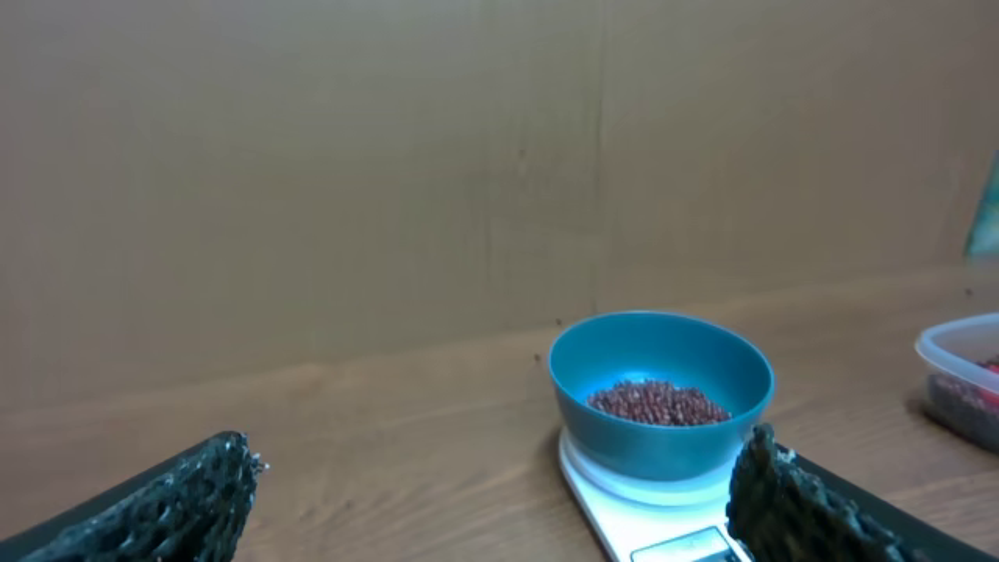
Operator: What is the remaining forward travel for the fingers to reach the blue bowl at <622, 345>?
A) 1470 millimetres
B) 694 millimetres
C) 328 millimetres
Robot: C) 328 millimetres
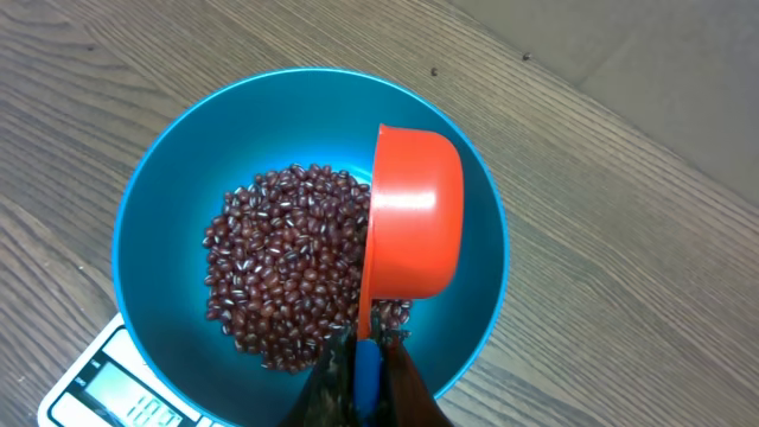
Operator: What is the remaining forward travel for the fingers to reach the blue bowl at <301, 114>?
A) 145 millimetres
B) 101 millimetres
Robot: A) 145 millimetres
